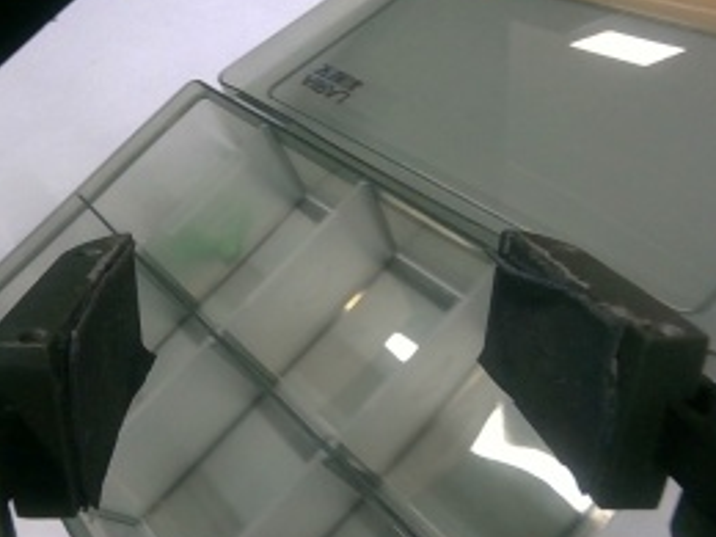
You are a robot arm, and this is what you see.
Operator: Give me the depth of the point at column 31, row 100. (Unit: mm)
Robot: Looks like 336 mm.
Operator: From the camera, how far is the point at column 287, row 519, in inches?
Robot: Roughly 5.7 in from the viewpoint.
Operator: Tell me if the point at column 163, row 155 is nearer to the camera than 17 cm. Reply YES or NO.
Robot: NO
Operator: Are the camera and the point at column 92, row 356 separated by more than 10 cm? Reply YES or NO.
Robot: NO
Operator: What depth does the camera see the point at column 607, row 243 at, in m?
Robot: 0.196 m, roughly.
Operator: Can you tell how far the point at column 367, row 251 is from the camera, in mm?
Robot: That's 200 mm.
